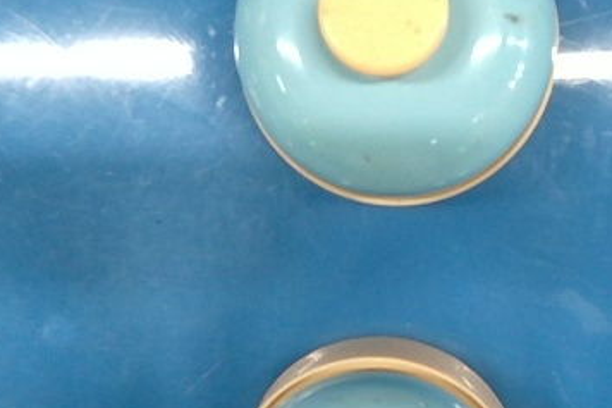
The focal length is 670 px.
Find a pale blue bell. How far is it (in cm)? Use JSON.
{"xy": [396, 57], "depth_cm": 10.0}
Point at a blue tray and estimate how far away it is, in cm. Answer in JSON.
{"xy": [7, 247], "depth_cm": 15.2}
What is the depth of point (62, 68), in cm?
14.6
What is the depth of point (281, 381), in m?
0.15
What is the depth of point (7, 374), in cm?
15.5
